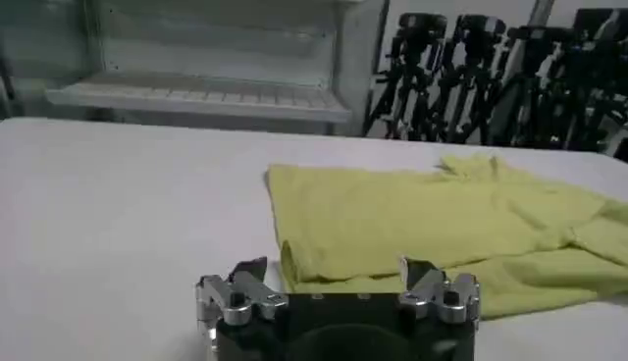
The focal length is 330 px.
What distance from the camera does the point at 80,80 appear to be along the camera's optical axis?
107.2 cm

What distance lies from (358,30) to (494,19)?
0.57m

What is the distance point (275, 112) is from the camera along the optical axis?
1031mm

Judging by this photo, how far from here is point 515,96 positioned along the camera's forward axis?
4.516 feet

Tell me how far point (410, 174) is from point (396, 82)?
87.0cm

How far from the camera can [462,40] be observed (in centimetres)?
125.9

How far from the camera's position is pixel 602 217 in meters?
0.44

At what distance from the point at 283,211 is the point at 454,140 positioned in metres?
1.20

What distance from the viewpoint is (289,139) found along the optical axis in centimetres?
58.1

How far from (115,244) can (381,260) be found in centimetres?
24.0

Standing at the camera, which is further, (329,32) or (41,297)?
(329,32)

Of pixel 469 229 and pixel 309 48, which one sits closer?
pixel 469 229

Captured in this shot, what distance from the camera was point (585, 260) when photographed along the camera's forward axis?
0.33 m

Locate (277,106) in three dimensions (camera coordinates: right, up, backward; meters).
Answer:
(-0.121, 0.251, -1.038)

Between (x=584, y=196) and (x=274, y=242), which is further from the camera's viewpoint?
(x=584, y=196)

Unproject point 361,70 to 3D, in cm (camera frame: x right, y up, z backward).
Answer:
(14.5, 35.7, -100.9)

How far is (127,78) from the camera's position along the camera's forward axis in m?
1.14
